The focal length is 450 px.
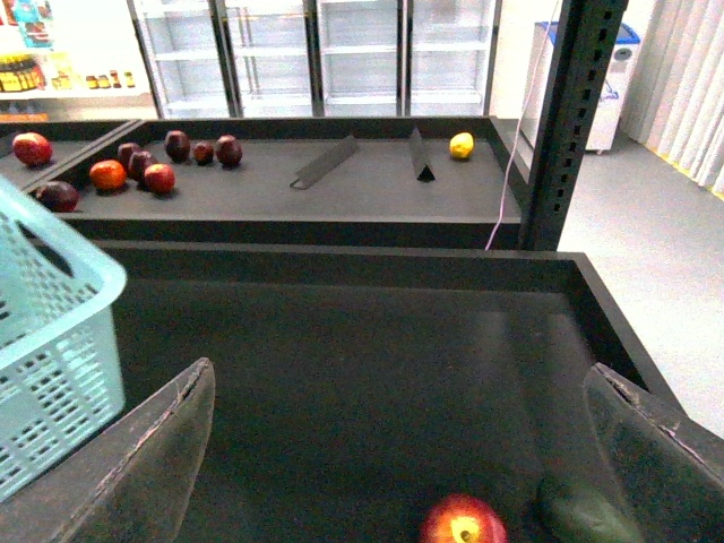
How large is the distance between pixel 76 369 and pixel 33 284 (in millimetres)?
210

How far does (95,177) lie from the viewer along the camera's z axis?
1.17 m

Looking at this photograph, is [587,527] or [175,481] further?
[587,527]

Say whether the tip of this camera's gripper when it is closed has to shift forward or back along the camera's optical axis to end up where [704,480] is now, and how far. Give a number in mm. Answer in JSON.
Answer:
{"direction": "back", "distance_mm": 31}

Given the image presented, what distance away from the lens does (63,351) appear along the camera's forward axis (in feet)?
1.28

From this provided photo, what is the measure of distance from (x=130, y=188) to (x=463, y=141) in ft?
3.09

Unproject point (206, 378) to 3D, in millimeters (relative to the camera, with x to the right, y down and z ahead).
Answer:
(-33, 21, 94)

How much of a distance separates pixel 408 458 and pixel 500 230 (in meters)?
0.49

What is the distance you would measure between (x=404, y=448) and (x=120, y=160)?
1170mm

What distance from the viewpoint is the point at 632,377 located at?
0.55 metres

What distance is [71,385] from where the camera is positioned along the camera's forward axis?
16.57 inches

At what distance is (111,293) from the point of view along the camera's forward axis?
0.41 meters

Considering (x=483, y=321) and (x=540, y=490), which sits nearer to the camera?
(x=540, y=490)

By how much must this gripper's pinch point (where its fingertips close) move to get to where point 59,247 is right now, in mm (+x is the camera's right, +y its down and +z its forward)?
(-313, -52, 350)

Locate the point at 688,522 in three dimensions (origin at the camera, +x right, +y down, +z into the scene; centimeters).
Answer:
(5.3, 4.0, 7.3)

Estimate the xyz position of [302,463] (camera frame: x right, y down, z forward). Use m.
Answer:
(-0.069, 0.216, 0.519)

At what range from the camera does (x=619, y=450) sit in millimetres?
88

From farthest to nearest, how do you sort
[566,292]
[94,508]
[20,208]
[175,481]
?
1. [566,292]
2. [20,208]
3. [175,481]
4. [94,508]

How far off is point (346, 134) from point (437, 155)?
32.8 cm

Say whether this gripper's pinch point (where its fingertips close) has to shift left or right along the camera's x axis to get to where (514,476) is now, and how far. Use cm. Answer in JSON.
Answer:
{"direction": "right", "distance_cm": 16.1}

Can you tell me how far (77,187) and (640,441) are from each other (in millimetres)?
1396

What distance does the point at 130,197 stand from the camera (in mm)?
1150

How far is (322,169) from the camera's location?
1266 millimetres

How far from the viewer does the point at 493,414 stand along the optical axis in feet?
1.89

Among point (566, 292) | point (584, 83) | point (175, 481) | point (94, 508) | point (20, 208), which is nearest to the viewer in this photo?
point (94, 508)

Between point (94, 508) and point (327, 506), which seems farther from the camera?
point (327, 506)

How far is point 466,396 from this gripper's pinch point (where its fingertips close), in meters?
0.54
